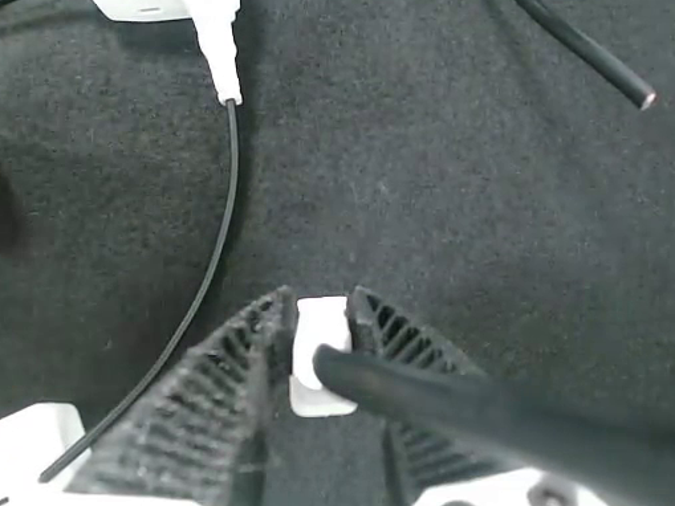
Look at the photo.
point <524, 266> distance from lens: 193 millimeters
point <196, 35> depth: 214 millimeters
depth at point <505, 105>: 206 millimeters
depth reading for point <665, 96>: 205 millimeters
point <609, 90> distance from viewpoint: 206 millimeters
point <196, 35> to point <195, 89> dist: 21 millimeters
